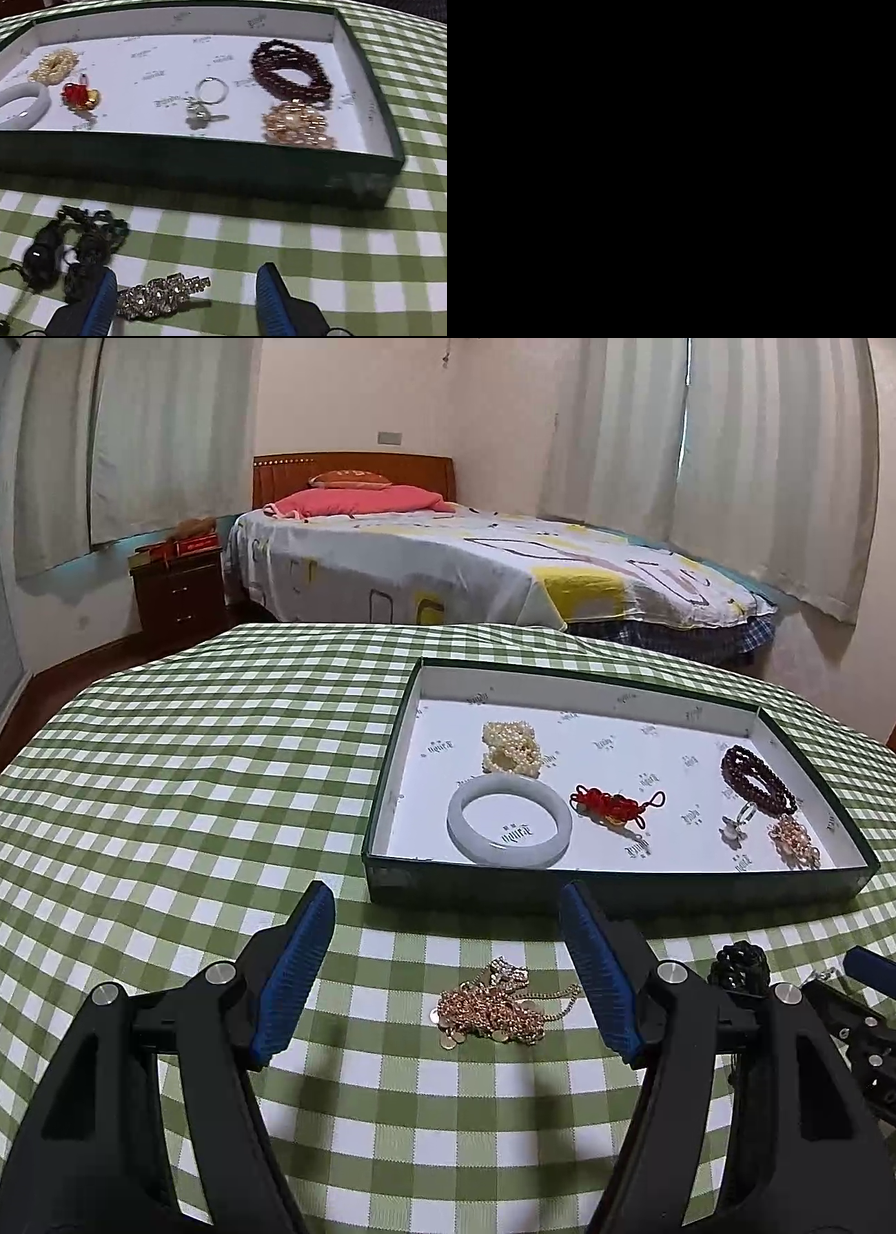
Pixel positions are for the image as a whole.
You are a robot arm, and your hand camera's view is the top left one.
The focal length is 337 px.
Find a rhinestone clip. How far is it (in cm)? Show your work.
Pixel: (163, 292)
Endpoints: (158, 277), (167, 316)
Size in pixels = sqrt((167 - 158)^2 + (316 - 277)^2) = 40 px
Actual size ≈ 1.6 cm
Depth = focal length * actual size / size in pixels = 337 * 1.6 / 40 = 13.5 cm
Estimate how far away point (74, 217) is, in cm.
15.3
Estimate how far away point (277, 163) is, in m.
0.138
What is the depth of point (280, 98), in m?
0.214
